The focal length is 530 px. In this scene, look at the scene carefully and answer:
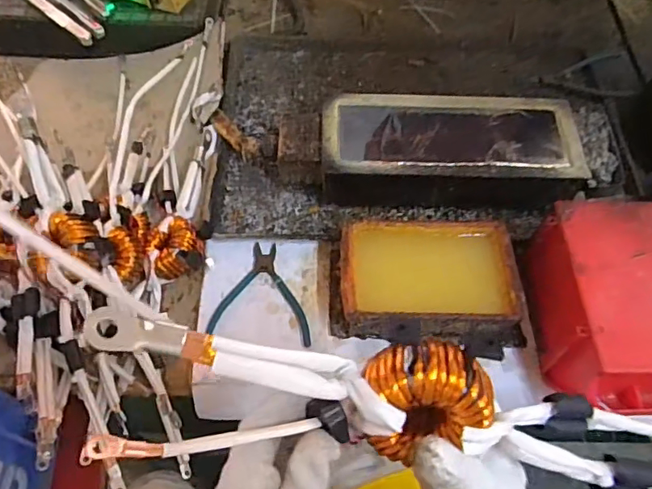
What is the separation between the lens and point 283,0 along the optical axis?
3.250ft

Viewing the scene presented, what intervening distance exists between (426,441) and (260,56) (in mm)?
758

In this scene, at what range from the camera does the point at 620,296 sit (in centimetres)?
54.1

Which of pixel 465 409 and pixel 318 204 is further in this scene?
pixel 318 204

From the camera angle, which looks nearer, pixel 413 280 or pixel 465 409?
pixel 465 409

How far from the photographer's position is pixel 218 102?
2.589 ft

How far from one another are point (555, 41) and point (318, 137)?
1.742ft

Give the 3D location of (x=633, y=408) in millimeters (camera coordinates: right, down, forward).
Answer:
(307, 164, 515)

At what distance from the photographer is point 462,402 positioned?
0.945ft

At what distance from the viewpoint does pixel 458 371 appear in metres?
0.284

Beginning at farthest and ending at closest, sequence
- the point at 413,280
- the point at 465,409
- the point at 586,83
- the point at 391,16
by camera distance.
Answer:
1. the point at 391,16
2. the point at 586,83
3. the point at 413,280
4. the point at 465,409

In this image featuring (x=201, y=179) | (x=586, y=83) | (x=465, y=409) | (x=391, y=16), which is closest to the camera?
(x=465, y=409)

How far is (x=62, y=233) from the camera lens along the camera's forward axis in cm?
58.0

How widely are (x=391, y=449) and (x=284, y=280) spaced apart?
1.264ft

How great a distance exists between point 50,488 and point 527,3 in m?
1.101

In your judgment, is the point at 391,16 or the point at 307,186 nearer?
the point at 307,186

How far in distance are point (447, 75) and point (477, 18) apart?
186mm

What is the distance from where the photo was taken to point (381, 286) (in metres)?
0.660

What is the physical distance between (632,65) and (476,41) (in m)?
0.289

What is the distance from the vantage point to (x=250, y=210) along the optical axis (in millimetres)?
733

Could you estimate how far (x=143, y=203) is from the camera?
2.402ft

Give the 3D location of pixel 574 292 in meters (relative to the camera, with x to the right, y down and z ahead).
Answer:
(0.265, 0.051, 0.554)

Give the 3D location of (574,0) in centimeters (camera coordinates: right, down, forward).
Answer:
(48.8, -47.6, 103.4)
